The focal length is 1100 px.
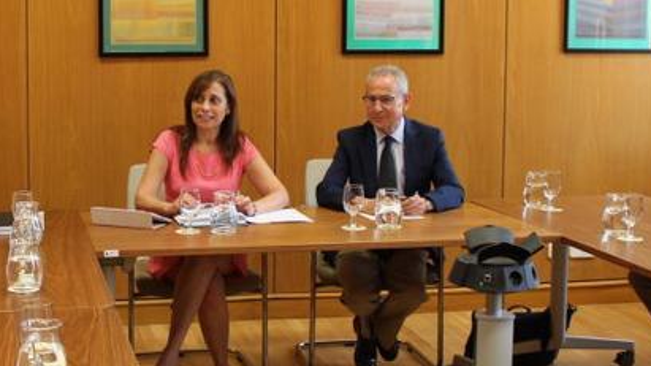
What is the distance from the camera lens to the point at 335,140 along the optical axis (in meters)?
5.82

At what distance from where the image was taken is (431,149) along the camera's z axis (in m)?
4.77

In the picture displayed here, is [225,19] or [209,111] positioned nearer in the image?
[209,111]

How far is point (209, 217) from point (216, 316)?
0.59m

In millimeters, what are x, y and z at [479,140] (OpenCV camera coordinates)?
(814, -232, 6059)

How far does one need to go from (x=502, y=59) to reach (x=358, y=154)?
162 cm

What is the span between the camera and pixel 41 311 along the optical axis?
213 centimetres

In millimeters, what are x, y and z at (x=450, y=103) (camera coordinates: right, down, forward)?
(659, -425, 5995)

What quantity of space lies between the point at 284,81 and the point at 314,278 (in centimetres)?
121

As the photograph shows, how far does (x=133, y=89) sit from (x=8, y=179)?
78 cm

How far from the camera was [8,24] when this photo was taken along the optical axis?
527 centimetres

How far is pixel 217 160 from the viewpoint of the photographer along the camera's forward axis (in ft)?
15.1

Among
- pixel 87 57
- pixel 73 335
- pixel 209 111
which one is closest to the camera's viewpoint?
pixel 73 335

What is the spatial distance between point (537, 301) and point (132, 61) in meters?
2.57

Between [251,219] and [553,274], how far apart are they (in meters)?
1.47

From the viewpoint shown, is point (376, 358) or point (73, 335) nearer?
point (73, 335)

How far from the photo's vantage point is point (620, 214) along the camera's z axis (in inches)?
161

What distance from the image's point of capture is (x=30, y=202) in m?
3.49

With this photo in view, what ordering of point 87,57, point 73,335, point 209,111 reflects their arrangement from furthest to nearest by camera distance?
1. point 87,57
2. point 209,111
3. point 73,335

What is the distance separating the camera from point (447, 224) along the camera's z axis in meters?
4.23

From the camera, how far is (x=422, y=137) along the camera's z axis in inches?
188

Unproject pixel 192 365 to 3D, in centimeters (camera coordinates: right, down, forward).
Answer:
(-61, 84, 507)

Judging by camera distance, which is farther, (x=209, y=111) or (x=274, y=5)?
(x=274, y=5)
